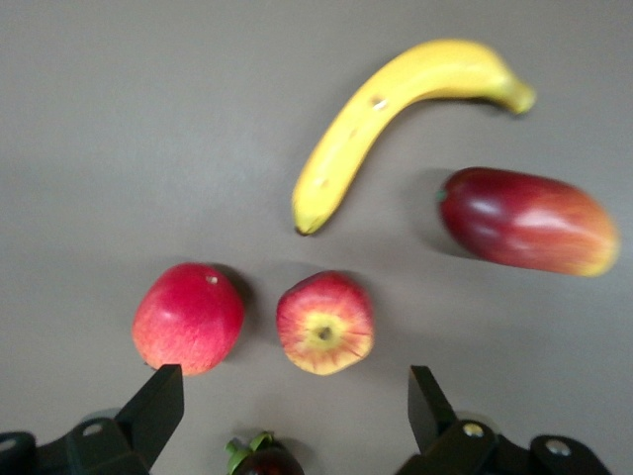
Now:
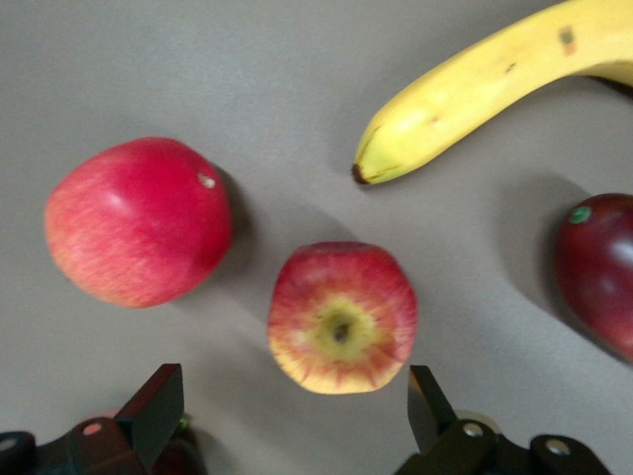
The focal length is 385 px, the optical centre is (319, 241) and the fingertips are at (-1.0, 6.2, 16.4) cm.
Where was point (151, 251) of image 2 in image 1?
[198, 334]
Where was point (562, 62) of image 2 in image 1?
[383, 114]
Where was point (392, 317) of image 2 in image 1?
[348, 310]
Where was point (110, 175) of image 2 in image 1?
[159, 302]
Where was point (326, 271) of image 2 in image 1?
[298, 302]
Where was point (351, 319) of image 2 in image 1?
[325, 322]
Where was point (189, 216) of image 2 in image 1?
[210, 305]
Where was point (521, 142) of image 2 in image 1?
[398, 159]
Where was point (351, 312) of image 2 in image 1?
[324, 318]
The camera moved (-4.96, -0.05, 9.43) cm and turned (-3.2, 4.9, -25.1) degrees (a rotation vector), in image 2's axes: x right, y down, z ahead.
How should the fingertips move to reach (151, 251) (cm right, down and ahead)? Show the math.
In image 1: (198, 334)
Lens distortion: small
With the camera's turn undone = (198, 334) rotated by (3.2, -4.9, 25.1) degrees = (138, 246)
Parallax in x = 138 - 151 = -13 px
Pixels from centre = 138 - 319 = -181 px
Depth = (focal length * move right - pixels from centre * move ahead) / parallax = (385 * (-4.96) - (-181) * 9.43) / (-13) = (-1909.6 - (-1706.83)) / (-13) = -202.77 / (-13) = 15.6 cm
Right of the camera = (x - centre x) * depth / focal length = (151 - 319) * 15.6 / 385 = -6.8 cm
Down from the camera = (y - centre y) * depth / focal length = (251 - 241) * 15.6 / 385 = 0.4 cm
From the fingertips = (right, down, depth) - fingertips = (-6.8, 0.4, 15.6) - (-1.0, 6.2, 16.4) = (-5.8, -5.8, -0.8) cm
Between the fingers? no
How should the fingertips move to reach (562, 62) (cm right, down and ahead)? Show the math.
In image 1: (383, 114)
Lens distortion: small
With the camera's turn undone = (383, 114) rotated by (3.2, -4.9, 25.1) degrees = (404, 125)
Parallax in x = 404 - 562 = -158 px
Pixels from centre = 404 - 319 = 85 px
Depth = (focal length * move right - pixels from centre * move ahead) / parallax = (385 * (-4.96) - 85 * 9.43) / (-158) = (-1909.6 - 801.55) / (-158) = -2711.15 / (-158) = 17.2 cm
Right of the camera ≈ 11.0 cm
Down from the camera ≈ -8.1 cm
From the fingertips = (right, down, depth) - fingertips = (11.0, -8.1, 17.2) - (-1.0, 6.2, 16.4) = (12.0, -14.3, 0.8) cm
Between the fingers? no
